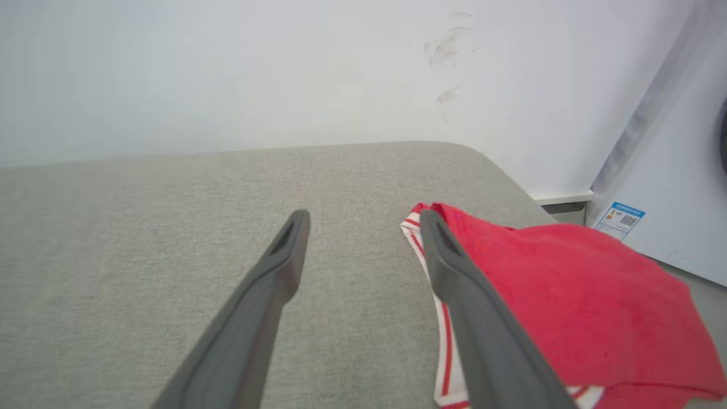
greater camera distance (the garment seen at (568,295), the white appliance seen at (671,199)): the white appliance
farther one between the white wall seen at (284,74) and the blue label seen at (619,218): the blue label
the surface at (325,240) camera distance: 25 cm
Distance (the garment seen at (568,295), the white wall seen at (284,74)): 51 cm
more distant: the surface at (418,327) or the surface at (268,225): the surface at (268,225)
